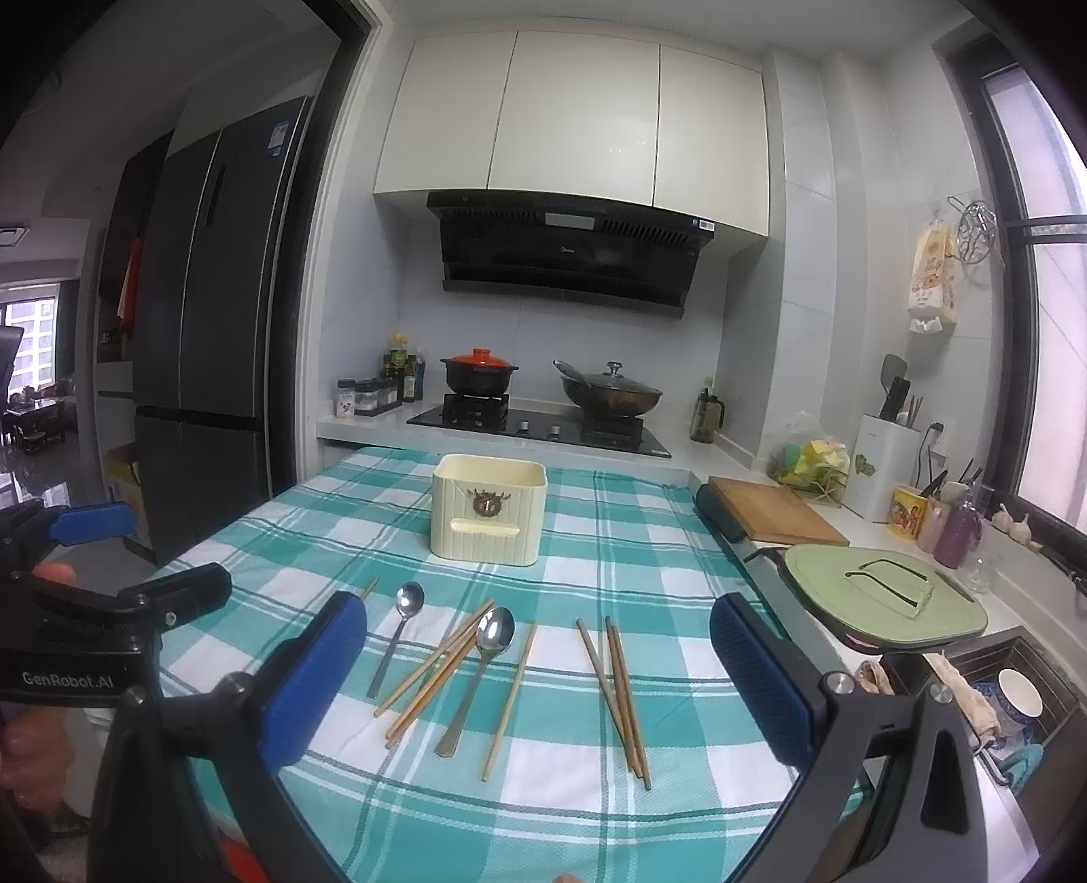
Which side edge of the image, left or right, would the wooden cutting board at (772, 513) reach first if pushed sideways along the shortest route out? Format: JSON
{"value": "right"}
Which half of the picture (right or left) would you mask so that the part of the wooden cutting board at (772, 513) disappears? Format: JSON
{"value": "right"}
